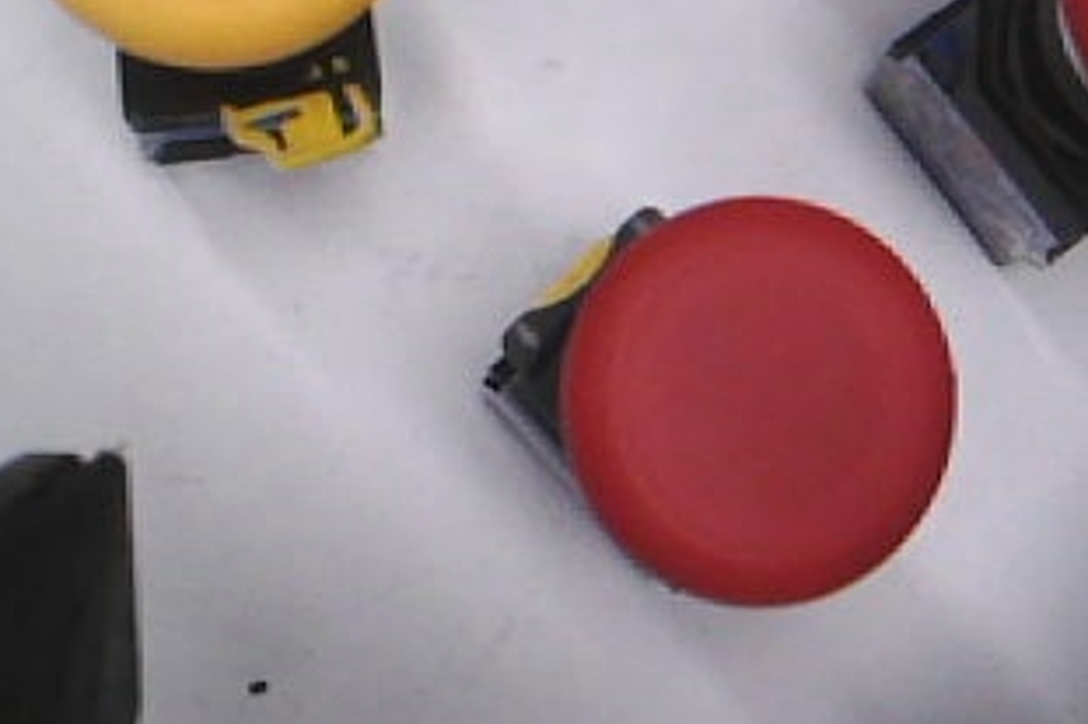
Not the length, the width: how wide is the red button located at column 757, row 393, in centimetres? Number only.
3.7
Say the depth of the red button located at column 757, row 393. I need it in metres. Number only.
0.159
